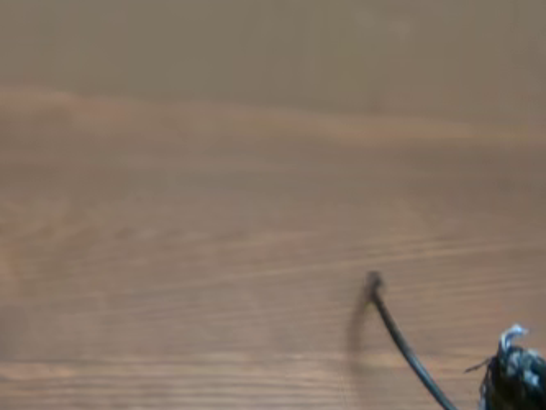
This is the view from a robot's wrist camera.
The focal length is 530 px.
Which one is more distant from the lens: the point at (245,153) or the point at (23,355)?

point at (245,153)

The point at (512,332) closer than 0.7 m to the lens? Answer yes or no.

yes

How much distance separates the camera from the point at (309,230) in metres? Number only.

0.431

Distance of the point at (533,92) from the lens in metres? Number only.

0.708

Give me the depth of the point at (10,36). Report lengths in metres. Number only.

0.532

What is the distance between the camera and the point at (102,53) in metres? Number only.

0.562

Could you work out the distance between the point at (10,36) and the point at (309,230) in metres? Number only.

0.376

